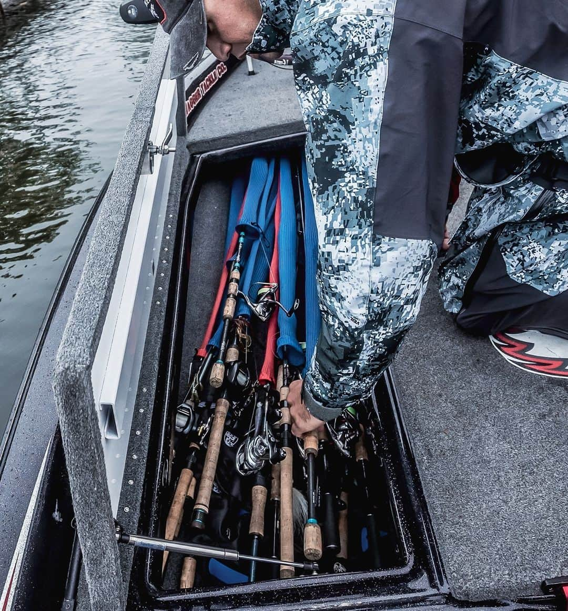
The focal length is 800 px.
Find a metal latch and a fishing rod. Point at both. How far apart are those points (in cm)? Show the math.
Metal latch: at (159, 149), depth ≈ 213.0 cm
Fishing rod: at (265, 396), depth ≈ 216.2 cm
Difference in the image plane ≈ 72.2 cm
Depth difference = 216.2 − 213.0 = 3.2 cm
Total distance = √(difference in the image plane² + depth difference²) = √(72.2² + 3.2²) = 72.3 cm
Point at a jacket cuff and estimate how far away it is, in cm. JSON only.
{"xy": [318, 406], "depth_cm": 186.4}
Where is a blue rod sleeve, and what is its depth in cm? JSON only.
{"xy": [309, 270], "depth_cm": 249.1}
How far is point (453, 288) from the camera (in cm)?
224.3
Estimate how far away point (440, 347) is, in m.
2.20
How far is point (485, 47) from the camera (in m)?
1.58
